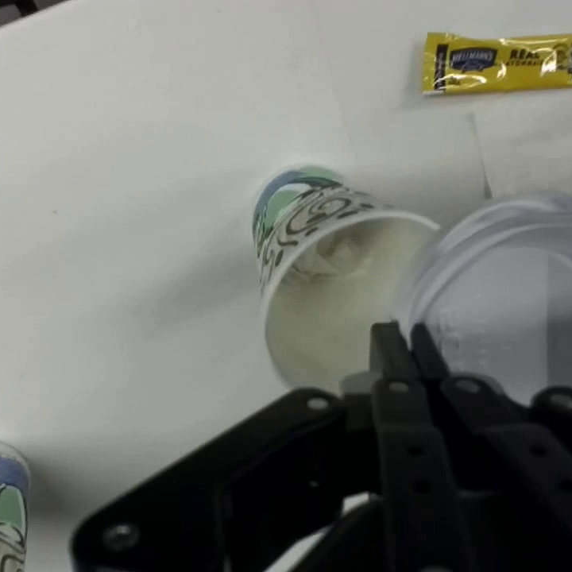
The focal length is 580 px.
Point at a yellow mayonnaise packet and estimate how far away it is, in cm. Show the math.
Pixel: (535, 62)
Edge pixels: (514, 38), (515, 89)
Span in pixels = sqrt((515 - 514)^2 + (89 - 38)^2) = 51 px
Actual span: about 2.5 cm
Distance from the camera = focal length * actual span / span in pixels = 580 * 2.5 / 51 = 28.4 cm
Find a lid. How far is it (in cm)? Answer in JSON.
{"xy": [539, 288], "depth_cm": 17.6}
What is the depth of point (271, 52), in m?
0.282
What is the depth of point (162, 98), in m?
0.281
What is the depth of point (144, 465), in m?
0.390
